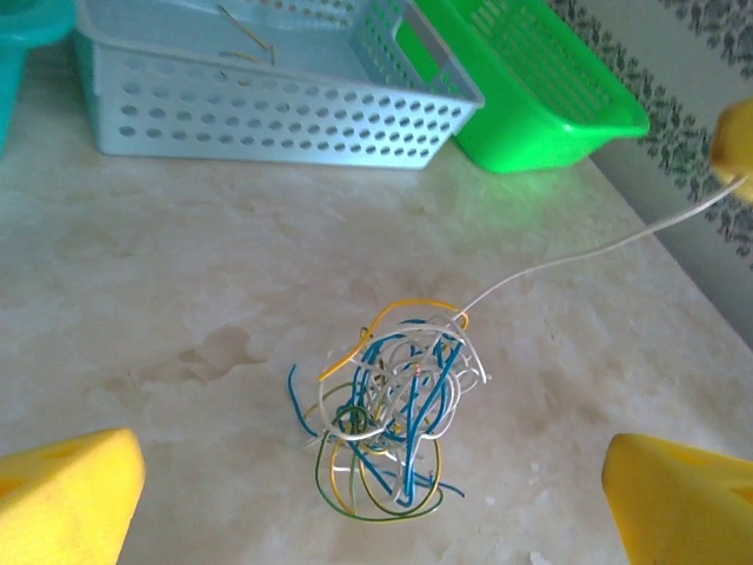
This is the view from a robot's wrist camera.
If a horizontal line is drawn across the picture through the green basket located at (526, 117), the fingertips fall below it.
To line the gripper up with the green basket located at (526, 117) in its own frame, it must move 2.9 cm up.
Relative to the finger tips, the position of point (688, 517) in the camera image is lower.
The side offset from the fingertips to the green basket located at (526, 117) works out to 13.2 cm to the right.
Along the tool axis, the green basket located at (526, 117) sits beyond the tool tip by 35.1 cm.
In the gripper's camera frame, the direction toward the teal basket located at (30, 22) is up.
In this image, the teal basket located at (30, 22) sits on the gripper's left.
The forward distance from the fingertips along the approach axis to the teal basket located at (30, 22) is 12.7 cm.
